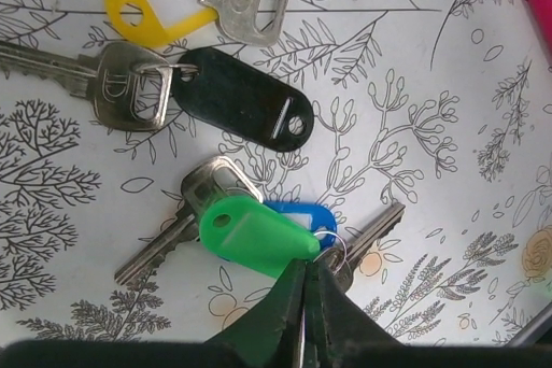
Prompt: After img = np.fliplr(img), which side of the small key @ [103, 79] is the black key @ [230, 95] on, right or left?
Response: left

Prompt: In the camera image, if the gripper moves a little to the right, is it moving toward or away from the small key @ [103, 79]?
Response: away from

